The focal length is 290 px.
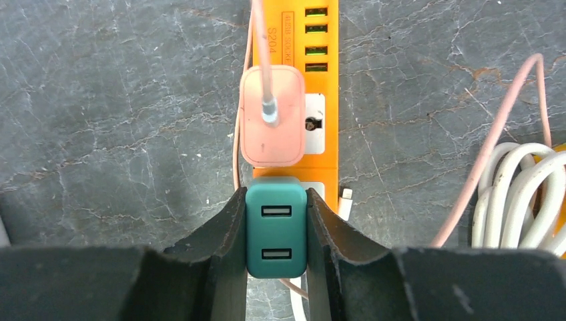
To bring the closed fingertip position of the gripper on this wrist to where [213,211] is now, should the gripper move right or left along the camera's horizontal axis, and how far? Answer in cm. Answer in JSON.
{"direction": "left", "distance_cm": 4.6}

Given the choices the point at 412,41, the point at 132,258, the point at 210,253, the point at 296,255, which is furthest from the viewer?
the point at 412,41

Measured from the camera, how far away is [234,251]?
74 mm

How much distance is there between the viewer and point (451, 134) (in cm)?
18.5

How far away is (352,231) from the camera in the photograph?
0.090 m

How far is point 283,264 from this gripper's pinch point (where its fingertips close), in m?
0.040

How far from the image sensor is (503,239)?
0.161 meters

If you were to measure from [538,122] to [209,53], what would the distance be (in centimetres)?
21.9

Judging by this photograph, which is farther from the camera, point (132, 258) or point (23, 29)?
point (23, 29)

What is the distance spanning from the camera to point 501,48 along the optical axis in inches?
7.15

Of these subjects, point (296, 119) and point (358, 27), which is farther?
point (358, 27)

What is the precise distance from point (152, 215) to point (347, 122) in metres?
0.151

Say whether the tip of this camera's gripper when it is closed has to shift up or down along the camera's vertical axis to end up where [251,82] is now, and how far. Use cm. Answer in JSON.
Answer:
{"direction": "up", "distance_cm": 5.0}

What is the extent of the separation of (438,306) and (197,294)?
0.040 metres

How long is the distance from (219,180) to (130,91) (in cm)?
9.1

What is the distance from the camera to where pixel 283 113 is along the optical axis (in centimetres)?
12.0

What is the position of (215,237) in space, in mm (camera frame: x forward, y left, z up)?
(85, 19, -22)

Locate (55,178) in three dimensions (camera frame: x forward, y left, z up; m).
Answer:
(0.212, 0.167, -0.012)

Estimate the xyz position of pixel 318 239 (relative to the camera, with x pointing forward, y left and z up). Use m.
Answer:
(0.084, -0.011, -0.023)

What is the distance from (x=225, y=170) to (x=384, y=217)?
111 millimetres

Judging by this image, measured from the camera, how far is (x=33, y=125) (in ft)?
0.698

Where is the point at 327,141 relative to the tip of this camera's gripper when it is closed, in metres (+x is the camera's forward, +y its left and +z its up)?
(0.013, -0.027, 0.028)

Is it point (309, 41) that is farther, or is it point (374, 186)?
point (374, 186)

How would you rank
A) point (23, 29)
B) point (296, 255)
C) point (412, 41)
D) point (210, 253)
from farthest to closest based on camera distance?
point (23, 29)
point (412, 41)
point (296, 255)
point (210, 253)

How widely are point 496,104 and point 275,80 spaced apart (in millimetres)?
153

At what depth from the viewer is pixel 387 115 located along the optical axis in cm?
18.9

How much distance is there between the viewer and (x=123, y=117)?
8.11 inches
